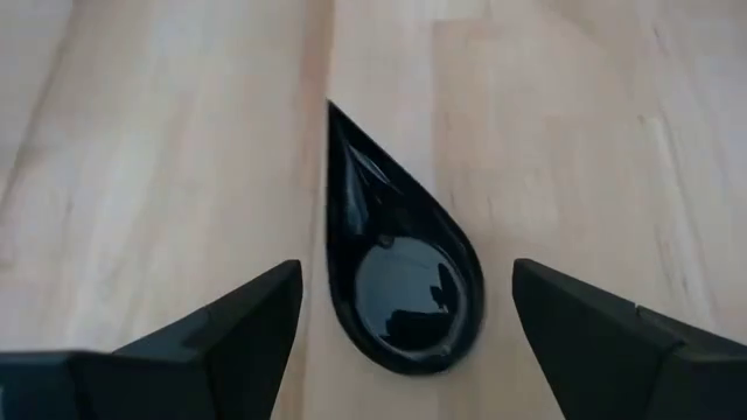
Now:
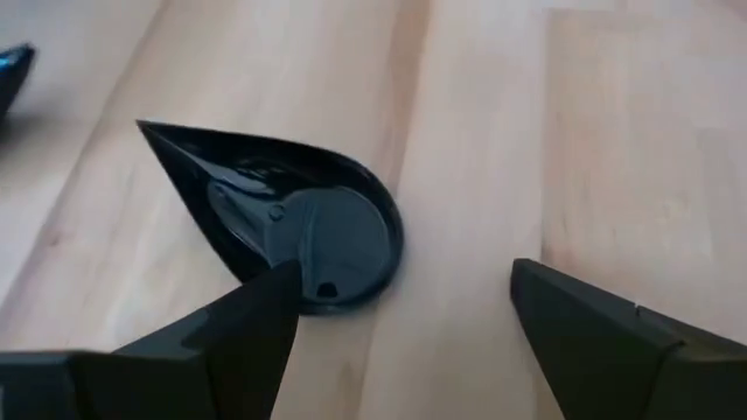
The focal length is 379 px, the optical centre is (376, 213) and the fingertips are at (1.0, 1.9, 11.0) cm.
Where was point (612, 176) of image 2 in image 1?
[483, 159]
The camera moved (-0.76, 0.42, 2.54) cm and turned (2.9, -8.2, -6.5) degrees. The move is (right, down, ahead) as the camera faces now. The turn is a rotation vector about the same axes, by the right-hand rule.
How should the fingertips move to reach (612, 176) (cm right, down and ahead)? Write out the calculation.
Match in image 1: (483, 159)
Lens distortion: small
Without the rotation = (483, 159) rotated by (-2.9, 8.2, 6.5) degrees = (548, 192)
Parallax in x = 548 − 612 = -64 px
Pixels from centre = 548 − 376 = 172 px
Depth = (focal length × move right − pixels from centre × move ahead) ÷ parallax = (379 × (-0.76) − 172 × 2.54) ÷ (-64) = (-288.04 − 436.88) ÷ (-64) = -724.92 ÷ (-64) = 11.3 cm
Right of the camera = (x − centre x) × depth ÷ focal length = (612 − 376) × 11.3 ÷ 379 = 7.0 cm
Down from the camera = (y − centre y) × depth ÷ focal length = (176 − 213) × 11.3 ÷ 379 = -1.1 cm
Offset = (right, down, depth) − fingertips = (7.0, -1.1, 11.3) − (1.0, 1.9, 11.0) = (6.0, -3.0, 0.3) cm
Between the fingers? no
